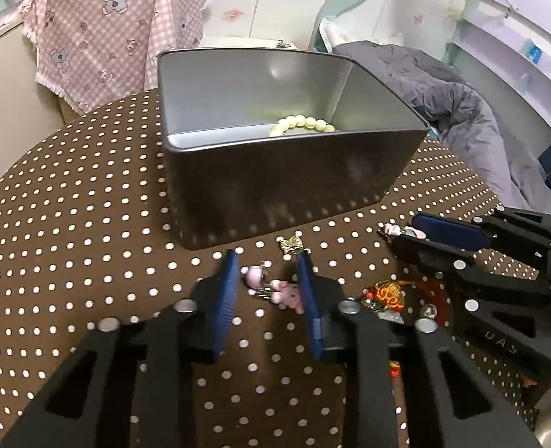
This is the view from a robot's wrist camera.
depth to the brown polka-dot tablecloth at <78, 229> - 12 cm
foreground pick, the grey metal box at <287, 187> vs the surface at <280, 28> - the grey metal box at <287, 187>
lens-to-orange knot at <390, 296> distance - 12 cm
